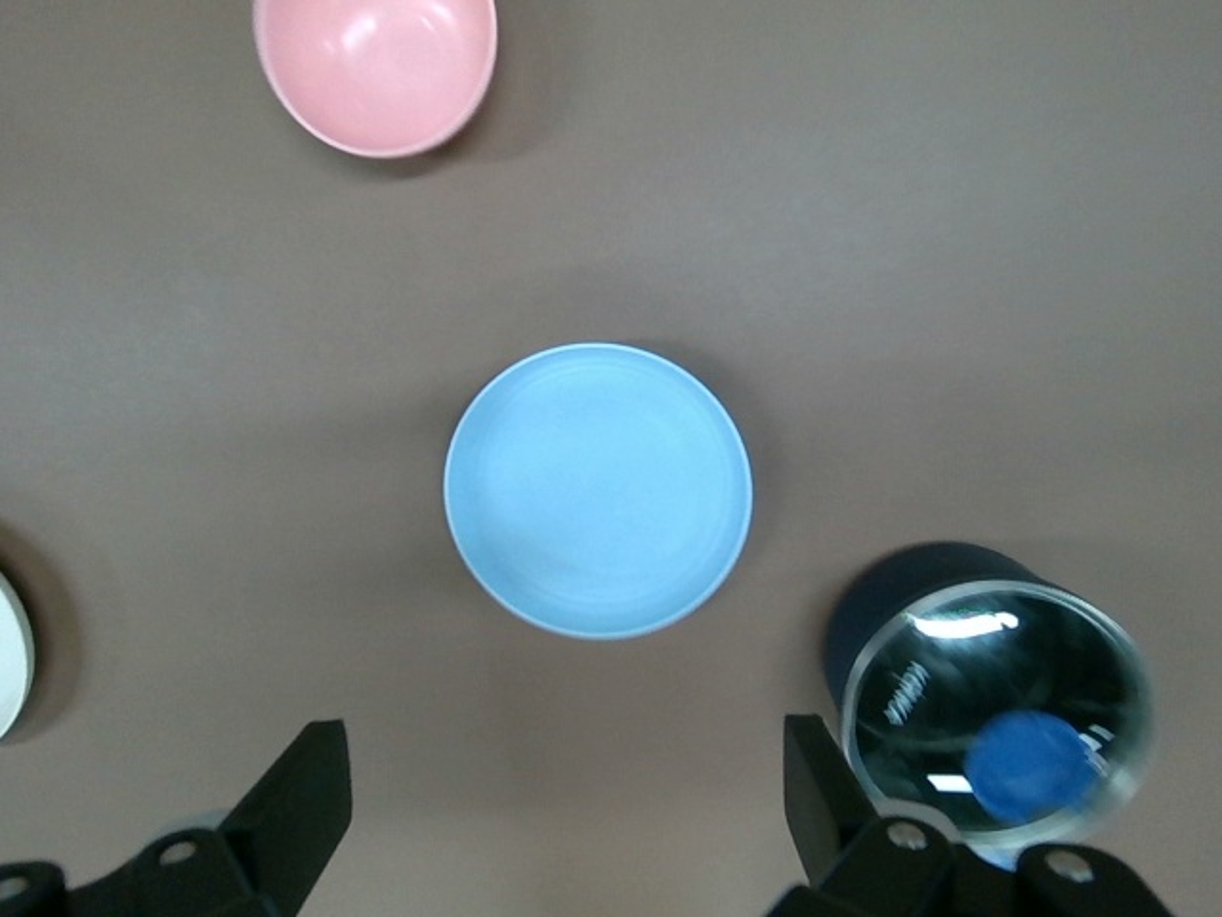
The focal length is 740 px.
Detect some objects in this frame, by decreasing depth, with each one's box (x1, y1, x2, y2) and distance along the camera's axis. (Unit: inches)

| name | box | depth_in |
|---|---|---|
| white dish | [0, 575, 34, 737] | 21.1 |
| blue plate | [445, 344, 752, 640] | 19.6 |
| pink bowl | [254, 0, 496, 159] | 17.8 |

